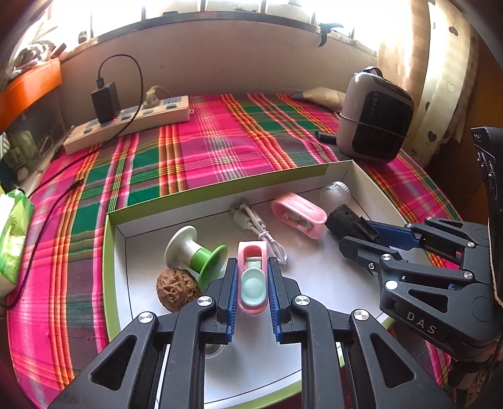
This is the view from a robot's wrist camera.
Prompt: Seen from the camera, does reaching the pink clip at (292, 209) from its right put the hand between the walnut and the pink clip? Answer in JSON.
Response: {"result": "no"}

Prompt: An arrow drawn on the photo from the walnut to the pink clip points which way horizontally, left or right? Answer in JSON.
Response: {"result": "right"}

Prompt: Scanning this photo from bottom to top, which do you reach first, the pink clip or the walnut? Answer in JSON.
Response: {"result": "the walnut"}

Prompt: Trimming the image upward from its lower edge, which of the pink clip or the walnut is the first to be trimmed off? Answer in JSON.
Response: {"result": "the walnut"}

